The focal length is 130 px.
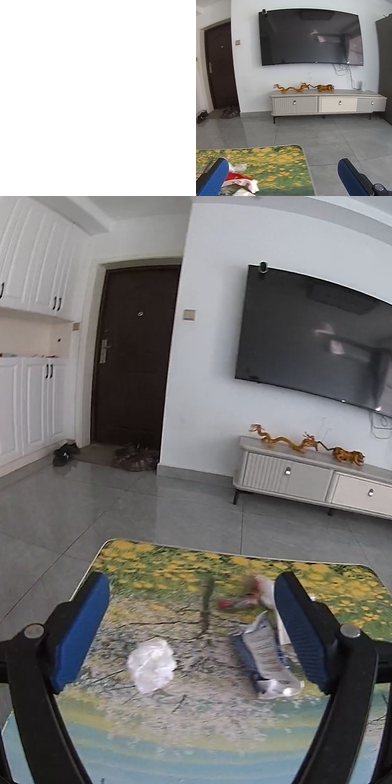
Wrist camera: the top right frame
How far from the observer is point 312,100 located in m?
1.747

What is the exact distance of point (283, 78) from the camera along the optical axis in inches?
76.80

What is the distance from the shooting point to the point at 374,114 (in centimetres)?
205.4

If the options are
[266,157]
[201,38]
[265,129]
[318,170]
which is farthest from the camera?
[201,38]

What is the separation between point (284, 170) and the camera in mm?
381

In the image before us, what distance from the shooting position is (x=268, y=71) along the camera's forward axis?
192.9 cm

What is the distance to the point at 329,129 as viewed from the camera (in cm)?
161.4

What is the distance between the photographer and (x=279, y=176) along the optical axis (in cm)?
35.5

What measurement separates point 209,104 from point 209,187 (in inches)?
120.90

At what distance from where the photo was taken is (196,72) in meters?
2.252

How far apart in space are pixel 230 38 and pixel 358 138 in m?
2.890

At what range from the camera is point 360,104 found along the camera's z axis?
5.821 ft

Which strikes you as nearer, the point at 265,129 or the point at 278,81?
the point at 265,129

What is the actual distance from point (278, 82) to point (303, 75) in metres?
0.388

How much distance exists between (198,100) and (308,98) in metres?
2.303

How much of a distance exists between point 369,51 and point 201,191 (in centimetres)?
243.7

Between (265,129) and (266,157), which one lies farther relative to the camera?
(265,129)

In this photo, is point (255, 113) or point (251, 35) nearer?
point (251, 35)

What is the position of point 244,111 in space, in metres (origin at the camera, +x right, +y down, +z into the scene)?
(-0.834, 0.218, 2.104)

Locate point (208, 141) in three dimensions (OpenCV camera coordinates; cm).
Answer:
(-111.1, 52.0, 136.4)

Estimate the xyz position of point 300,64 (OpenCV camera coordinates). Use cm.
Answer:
(9.2, -49.9, 190.8)

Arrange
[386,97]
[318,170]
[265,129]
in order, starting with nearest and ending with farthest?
[318,170], [265,129], [386,97]

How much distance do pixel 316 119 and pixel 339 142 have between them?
0.654m
